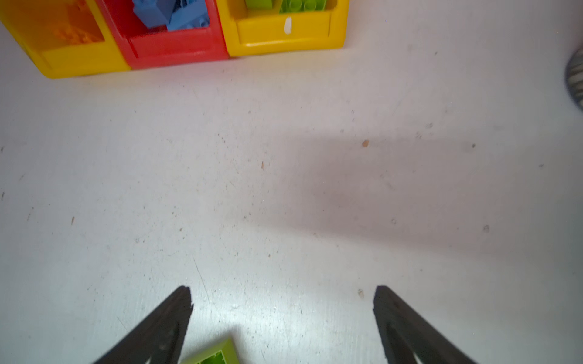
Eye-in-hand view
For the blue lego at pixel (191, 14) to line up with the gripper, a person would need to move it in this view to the right.
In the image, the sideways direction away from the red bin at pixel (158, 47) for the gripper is right.
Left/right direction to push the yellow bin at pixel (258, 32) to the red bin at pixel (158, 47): left.
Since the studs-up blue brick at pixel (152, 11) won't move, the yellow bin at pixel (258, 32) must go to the left in the image to meet it.
